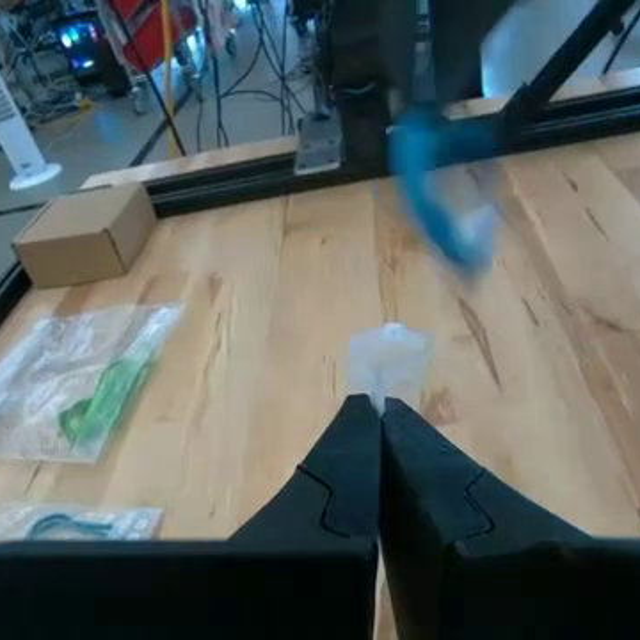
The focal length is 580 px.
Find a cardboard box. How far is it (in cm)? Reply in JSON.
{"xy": [79, 246], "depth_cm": 55.0}
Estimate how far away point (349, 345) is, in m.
0.414
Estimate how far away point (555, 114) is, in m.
0.603
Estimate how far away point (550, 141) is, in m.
0.585
